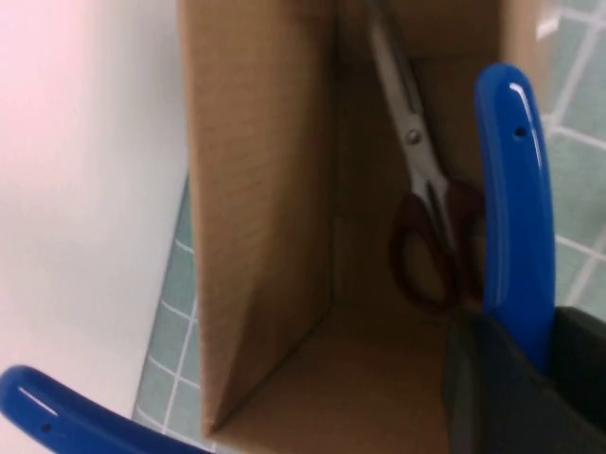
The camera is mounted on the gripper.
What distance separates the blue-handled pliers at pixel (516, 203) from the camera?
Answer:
107 mm
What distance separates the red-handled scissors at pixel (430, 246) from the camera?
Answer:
281 mm
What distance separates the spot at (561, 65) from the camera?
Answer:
263 mm
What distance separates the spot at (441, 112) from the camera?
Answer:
277 mm
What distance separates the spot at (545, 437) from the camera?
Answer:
65 mm
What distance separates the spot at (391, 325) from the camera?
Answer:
313 mm
